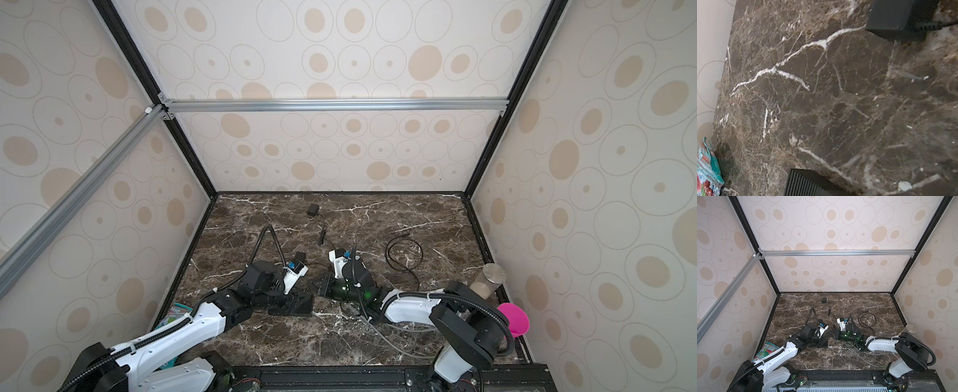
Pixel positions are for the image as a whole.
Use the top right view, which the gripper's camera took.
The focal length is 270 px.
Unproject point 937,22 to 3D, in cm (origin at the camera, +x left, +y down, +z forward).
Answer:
(-6.6, -4.3, 20.8)

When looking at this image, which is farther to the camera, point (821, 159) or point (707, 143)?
point (707, 143)

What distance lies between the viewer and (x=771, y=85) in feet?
1.217

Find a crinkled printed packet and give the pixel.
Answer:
(705,194)

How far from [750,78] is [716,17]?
246 millimetres

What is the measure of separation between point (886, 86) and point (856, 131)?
41mm

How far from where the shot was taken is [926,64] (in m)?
0.215

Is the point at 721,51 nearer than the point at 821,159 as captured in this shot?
No

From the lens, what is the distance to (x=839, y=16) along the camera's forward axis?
296mm

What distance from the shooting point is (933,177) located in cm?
19.1

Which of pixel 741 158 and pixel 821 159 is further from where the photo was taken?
pixel 741 158

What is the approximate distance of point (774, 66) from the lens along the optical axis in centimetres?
37.7

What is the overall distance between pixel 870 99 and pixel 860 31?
63mm

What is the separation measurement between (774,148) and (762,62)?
0.133 metres

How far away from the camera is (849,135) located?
0.250 meters

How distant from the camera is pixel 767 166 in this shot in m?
0.336

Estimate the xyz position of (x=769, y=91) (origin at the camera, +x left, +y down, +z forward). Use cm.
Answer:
(7.9, -0.8, 37.0)

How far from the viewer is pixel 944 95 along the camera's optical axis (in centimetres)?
19.9
